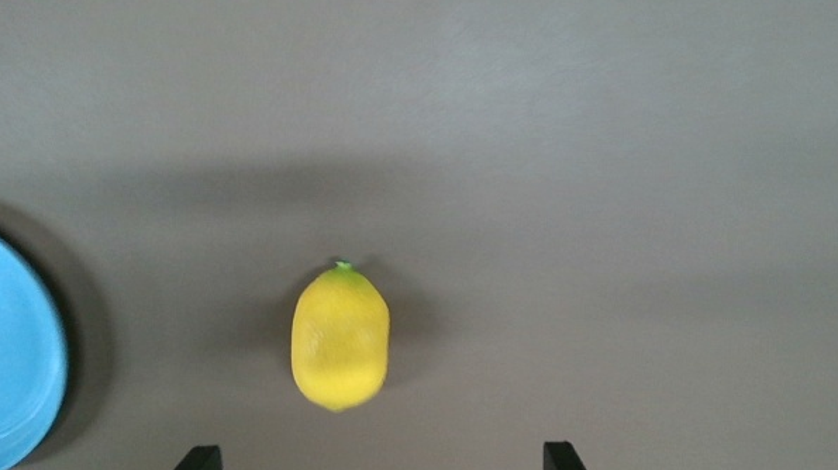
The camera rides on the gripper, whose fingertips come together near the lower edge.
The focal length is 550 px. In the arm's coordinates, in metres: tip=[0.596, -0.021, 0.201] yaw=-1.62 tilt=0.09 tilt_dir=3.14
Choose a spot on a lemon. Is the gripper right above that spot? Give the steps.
Lemon: at (340, 327)
Spot straight below the gripper: (400, 277)
Gap right in the picture ≈ -0.034 m
Gap up in the picture ≈ -0.017 m
Picture right, in the arm's axes = (cos(yaw), sin(yaw)) = (cos(-1.62), sin(-1.62)) = (-0.049, -0.999)
Picture up, in the arm's axes = (-sin(yaw), cos(yaw)) = (0.999, -0.049)
Move = gap right × picture right + gap up × picture up = -0.034 × (-0.049, -0.999) + (-0.017) × (0.999, -0.049) = (-0.015, 0.035) m
Goal = tip + move = (0.596, -0.021) + (-0.015, 0.035) = (0.581, 0.014) m
Length of the move = √((-0.015)² + 0.035²) = 0.038 m
Lined up (within 0.02 m)? 0.038 ≥ 0.02, so no
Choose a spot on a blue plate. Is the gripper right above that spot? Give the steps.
Blue plate: at (17, 362)
Spot straight below the gripper: (400, 277)
Gap right in the picture ≈ -0.264 m
Gap up in the picture ≈ -0.055 m
Picture right, in the arm's axes = (cos(yaw), sin(yaw)) = (cos(-1.62), sin(-1.62)) = (-0.049, -0.999)
Picture up, in the arm's axes = (-sin(yaw), cos(yaw)) = (0.999, -0.049)
Move = gap right × picture right + gap up × picture up = -0.264 × (-0.049, -0.999) + (-0.055) × (0.999, -0.049) = (-0.042, 0.266) m
Goal = tip + move = (0.596, -0.021) + (-0.042, 0.266) = (0.554, 0.245) m
Length of the move = √((-0.042)² + 0.266²) = 0.269 m
Lined up (within 0.02 m)? 0.269 ≥ 0.02, so no
